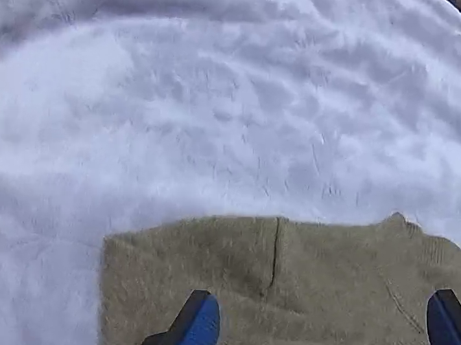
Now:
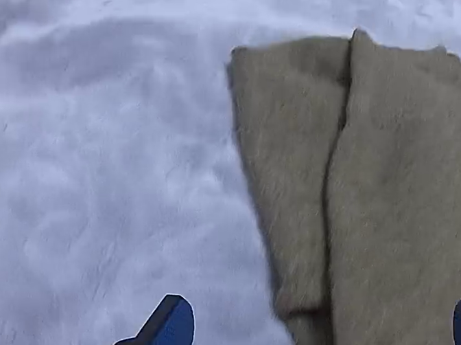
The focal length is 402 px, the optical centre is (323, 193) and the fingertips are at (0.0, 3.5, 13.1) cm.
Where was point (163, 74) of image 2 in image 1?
[13, 276]
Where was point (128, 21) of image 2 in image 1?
out of view
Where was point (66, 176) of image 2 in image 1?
out of view
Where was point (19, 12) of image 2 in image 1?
out of view
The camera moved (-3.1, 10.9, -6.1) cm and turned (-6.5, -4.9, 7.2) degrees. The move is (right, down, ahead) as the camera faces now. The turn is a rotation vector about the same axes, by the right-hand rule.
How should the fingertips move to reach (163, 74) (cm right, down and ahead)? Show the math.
In image 1: (13, 276)
Lens distortion: too large to triangulate
Estimated depth ≈ 21.8 cm
Right of the camera ≈ -9.5 cm
Down from the camera ≈ -7.1 cm
From the fingertips = (right, down, depth) - fingertips = (-9.5, -7.1, 21.8) - (0.0, 3.5, 13.1) = (-9.5, -10.6, 8.7) cm
Would closing now pinch that exact spot? no
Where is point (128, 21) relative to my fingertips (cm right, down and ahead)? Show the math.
In image 1: out of view, so can't triangulate
Estimated depth ≈ 22.0 cm
Right of the camera ≈ -12.5 cm
Down from the camera ≈ -11.1 cm
From the fingertips = (right, down, depth) - fingertips = (-12.5, -11.1, 22.0) - (0.0, 3.5, 13.1) = (-12.5, -14.6, 8.9) cm
Would closing now pinch that exact spot? no
